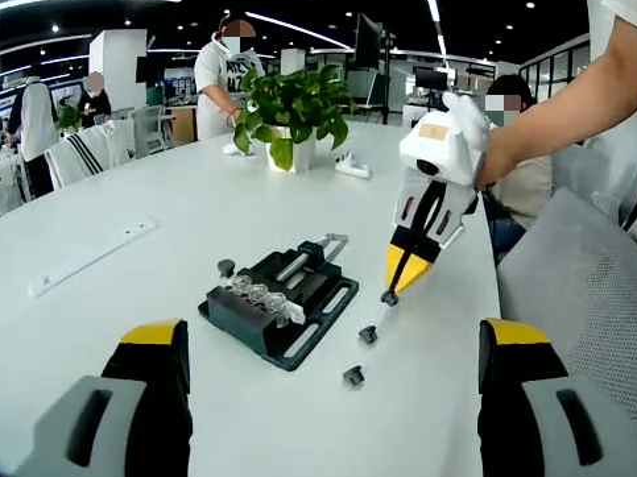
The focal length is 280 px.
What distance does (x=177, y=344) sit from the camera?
0.093 m

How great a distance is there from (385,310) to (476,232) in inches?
11.65

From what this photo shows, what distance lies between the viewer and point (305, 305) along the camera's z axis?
29.1 centimetres

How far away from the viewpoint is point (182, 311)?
0.298 metres

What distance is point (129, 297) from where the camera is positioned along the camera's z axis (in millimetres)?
305

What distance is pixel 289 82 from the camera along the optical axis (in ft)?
2.076

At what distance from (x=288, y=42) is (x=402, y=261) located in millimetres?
6194

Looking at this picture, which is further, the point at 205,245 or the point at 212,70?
the point at 212,70

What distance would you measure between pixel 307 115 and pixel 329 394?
2.032 feet

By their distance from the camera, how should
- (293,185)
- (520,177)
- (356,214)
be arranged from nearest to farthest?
(356,214), (293,185), (520,177)

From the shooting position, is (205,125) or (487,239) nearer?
(487,239)

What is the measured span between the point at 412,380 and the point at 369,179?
57.6 cm

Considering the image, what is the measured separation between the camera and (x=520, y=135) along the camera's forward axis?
9.27 inches

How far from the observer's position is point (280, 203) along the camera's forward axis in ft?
1.897

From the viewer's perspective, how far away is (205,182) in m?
0.685

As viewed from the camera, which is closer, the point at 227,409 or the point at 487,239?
the point at 227,409

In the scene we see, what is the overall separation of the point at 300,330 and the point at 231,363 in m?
0.081

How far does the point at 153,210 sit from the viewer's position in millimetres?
534

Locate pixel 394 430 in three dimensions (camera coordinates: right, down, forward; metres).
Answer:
(0.061, 0.164, 0.186)

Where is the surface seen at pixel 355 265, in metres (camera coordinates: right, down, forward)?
(0.052, 0.039, 0.393)

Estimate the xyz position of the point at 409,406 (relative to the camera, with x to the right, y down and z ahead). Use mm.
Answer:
(78, 153, 206)

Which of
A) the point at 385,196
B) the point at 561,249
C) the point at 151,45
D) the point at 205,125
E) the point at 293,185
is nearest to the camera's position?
the point at 561,249

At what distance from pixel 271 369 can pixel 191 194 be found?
20.03 inches
